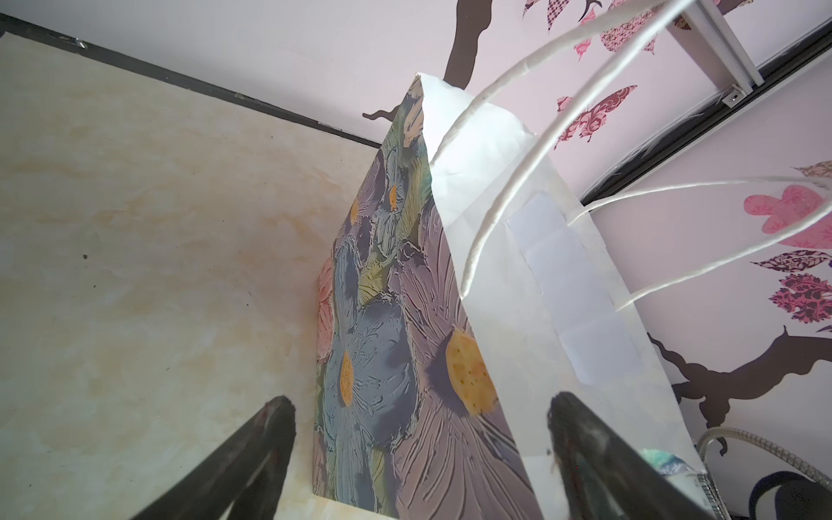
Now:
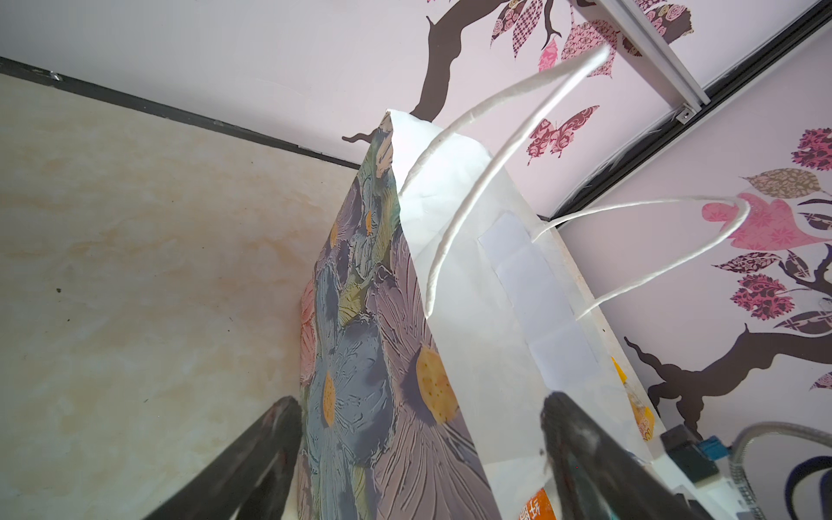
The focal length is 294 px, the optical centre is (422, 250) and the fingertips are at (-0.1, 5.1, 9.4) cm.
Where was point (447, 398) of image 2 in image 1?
[484, 388]
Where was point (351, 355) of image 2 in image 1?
[371, 335]
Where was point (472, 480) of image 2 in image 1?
[510, 480]
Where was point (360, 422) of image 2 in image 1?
[380, 404]
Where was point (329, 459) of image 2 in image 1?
[346, 439]
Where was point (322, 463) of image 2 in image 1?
[338, 441]
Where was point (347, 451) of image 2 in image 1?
[365, 433]
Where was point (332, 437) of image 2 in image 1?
[349, 417]
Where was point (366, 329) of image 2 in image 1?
[388, 310]
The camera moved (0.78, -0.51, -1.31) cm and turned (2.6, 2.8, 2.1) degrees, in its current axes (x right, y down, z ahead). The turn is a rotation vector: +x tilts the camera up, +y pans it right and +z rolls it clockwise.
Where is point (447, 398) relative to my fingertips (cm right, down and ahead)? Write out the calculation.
Match in image 1: (484, 388)
Lens distortion: small
Without the rotation = (484, 388) rotated by (-2.6, -2.8, -2.1) degrees = (476, 401)
Shift in x = 476 - 447 = 29 px
Pixels from centre = 476 - 422 = 54 px
Depth = (focal length * move right - pixels from centre * move ahead) / shift = (294 * 0.78 - 54 * (-1.31)) / 29 = (229.32 - (-70.74)) / 29 = 300.06 / 29 = 10.3 cm
Right of the camera: about 0.9 cm
Down from the camera: about 4.9 cm
From the fingertips = (right, down, depth) - fingertips = (0.9, 4.9, 10.3) - (-0.1, 5.1, 9.4) = (1.0, -0.2, 0.9) cm
If I closed now, would that point be between the fingertips? maybe
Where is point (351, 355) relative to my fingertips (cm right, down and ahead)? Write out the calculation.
Match in image 1: (371, 335)
Lens distortion: small
Without the rotation = (371, 335) rotated by (-2.6, -2.8, -2.1) degrees = (359, 353)
Shift in x = 359 - 351 = 8 px, too small to triangulate
Depth by eye: about 19.5 cm
Right of the camera: about -4.7 cm
Down from the camera: about 6.5 cm
From the fingertips = (right, down, depth) - fingertips = (-4.7, 6.5, 19.5) - (-0.1, 5.1, 9.4) = (-4.6, 1.4, 10.1) cm
If I closed now, would that point be between the fingertips? no
